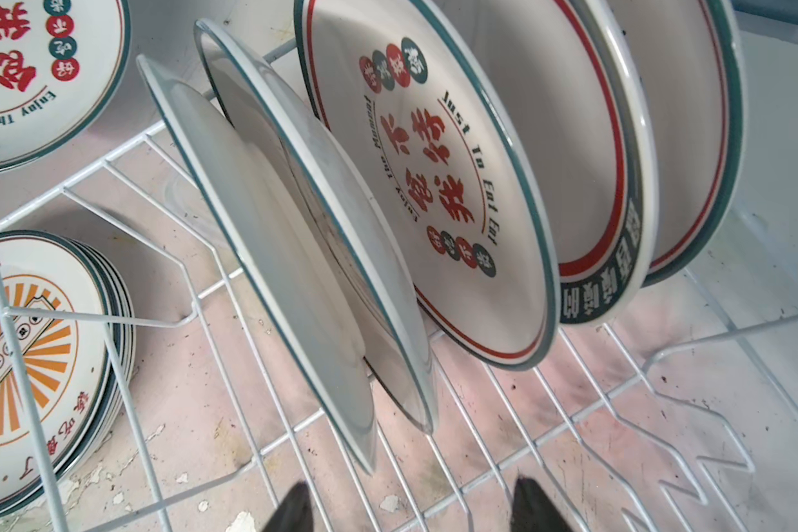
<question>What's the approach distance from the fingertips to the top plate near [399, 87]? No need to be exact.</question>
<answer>Roughly 0.13m.</answer>
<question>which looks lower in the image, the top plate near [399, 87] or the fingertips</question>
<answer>The fingertips.</answer>
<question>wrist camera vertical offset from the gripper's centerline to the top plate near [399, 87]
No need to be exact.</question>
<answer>Up: 0.06m.</answer>
